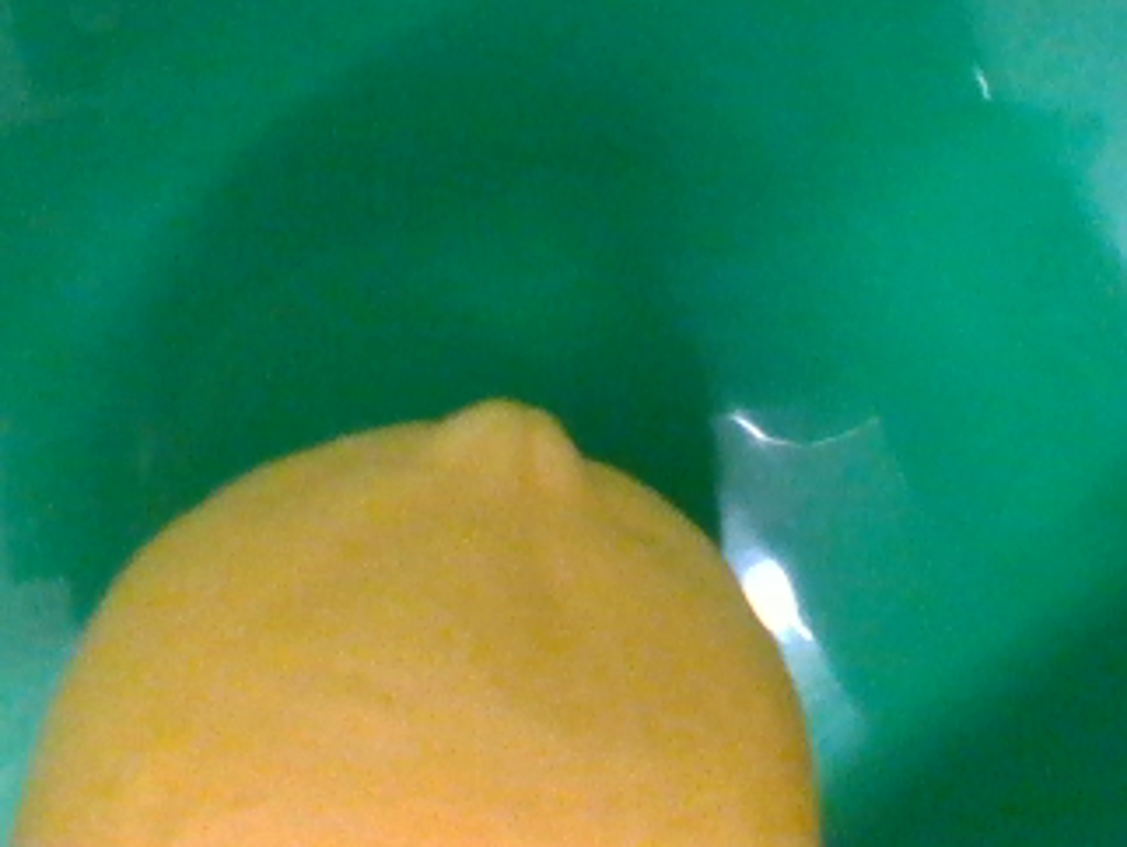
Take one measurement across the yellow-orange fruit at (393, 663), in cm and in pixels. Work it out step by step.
True span ≈ 4.6 cm
Edge pixels: (71, 663), (782, 663)
Span in pixels = 782 - 71 = 711 px
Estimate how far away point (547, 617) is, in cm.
12.8
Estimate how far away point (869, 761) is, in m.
0.177
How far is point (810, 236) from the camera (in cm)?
16.7
